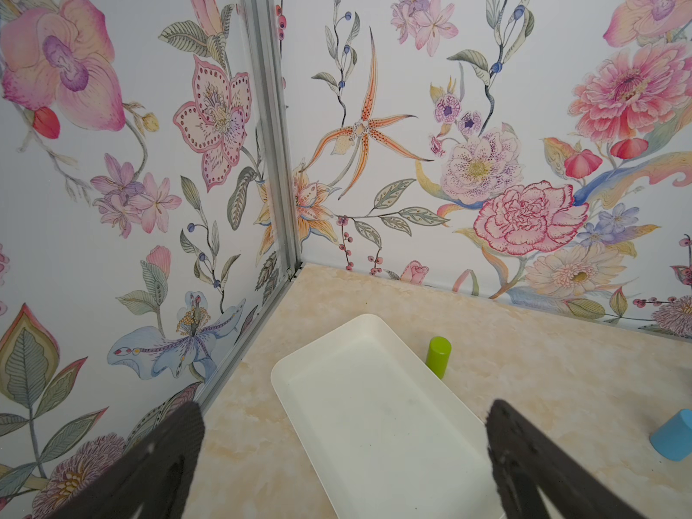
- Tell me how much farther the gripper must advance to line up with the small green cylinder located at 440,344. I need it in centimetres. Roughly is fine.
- 25 centimetres.
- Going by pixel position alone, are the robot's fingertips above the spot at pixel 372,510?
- Yes.
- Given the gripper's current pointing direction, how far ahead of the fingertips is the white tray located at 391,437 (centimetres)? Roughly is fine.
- 17 centimetres.
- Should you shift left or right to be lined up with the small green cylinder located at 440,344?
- Right.
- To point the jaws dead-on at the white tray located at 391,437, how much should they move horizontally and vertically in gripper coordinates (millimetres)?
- Right 58 millimetres, then down 272 millimetres.
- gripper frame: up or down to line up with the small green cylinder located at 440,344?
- Down.
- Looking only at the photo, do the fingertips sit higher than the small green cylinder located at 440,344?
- No.
